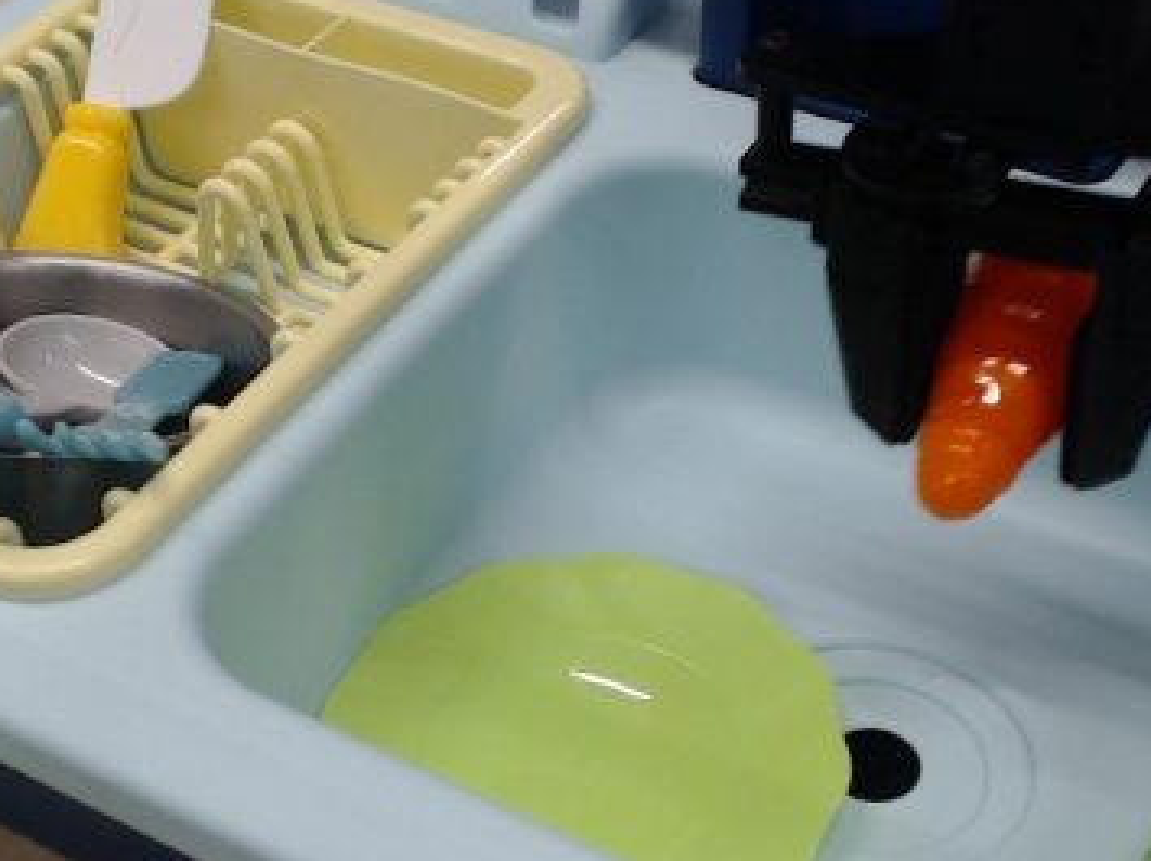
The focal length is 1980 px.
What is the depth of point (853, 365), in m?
0.348
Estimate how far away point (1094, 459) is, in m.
0.337
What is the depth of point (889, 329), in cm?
33.9
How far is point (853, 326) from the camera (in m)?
0.342
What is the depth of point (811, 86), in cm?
32.5
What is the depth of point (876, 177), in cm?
32.7
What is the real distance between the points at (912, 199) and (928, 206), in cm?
0.5
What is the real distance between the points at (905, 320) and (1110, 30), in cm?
6.3
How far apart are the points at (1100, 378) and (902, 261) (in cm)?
3.8
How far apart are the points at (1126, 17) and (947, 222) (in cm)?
5.0
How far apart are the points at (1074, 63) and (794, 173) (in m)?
0.057
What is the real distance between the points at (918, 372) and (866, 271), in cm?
2.9
